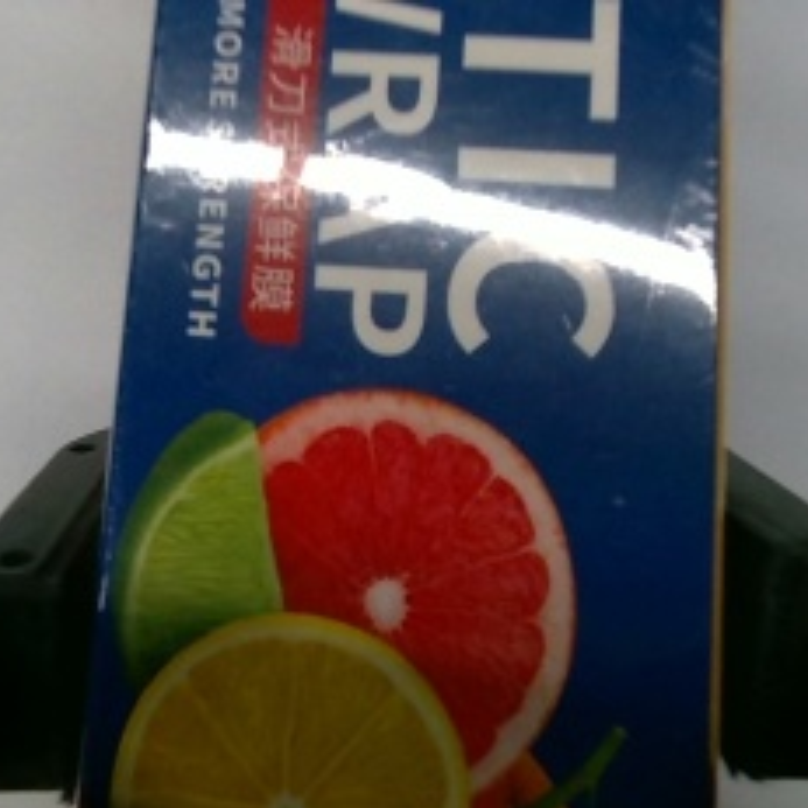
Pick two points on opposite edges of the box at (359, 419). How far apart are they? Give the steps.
Real size: about 4.7 cm
Endpoints: (117, 419), (715, 419)
Apparent size = 715 - 117 = 598 px
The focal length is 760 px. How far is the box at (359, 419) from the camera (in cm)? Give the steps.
Distance = focal length * real size / apparent size = 760 * 4.7 / 598 = 6.0 cm
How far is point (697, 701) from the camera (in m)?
0.056
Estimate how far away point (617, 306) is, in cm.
6.4
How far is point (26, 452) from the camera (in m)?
0.119
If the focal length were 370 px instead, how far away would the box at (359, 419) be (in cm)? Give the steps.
Distance = focal length * real size / apparent size = 370 * 4.7 / 598 = 2.9 cm
